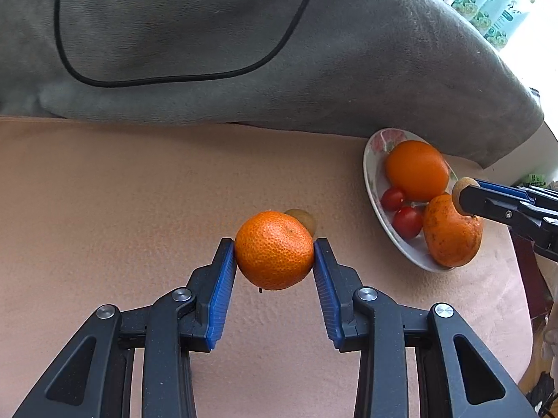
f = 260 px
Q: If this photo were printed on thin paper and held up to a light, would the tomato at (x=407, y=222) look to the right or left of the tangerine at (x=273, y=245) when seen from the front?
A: Right
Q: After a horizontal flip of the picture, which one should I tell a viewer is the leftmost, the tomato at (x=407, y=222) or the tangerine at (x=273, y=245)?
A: The tomato
